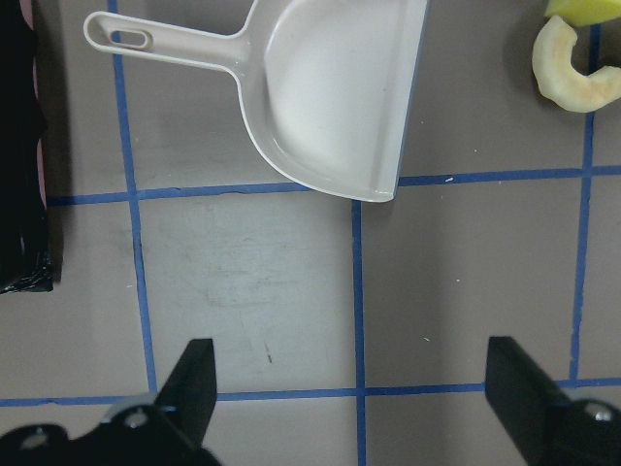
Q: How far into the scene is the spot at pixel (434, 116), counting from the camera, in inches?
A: Roughly 18.1 inches from the viewpoint.
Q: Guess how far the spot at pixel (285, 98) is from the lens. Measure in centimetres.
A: I'd estimate 45.3 centimetres.
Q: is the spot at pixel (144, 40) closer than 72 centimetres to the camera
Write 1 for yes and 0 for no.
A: 1
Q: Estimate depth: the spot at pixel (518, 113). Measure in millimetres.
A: Roughly 460 millimetres.
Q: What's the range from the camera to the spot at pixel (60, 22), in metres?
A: That's 0.441 metres.
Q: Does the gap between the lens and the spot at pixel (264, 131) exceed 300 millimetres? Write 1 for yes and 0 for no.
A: 1
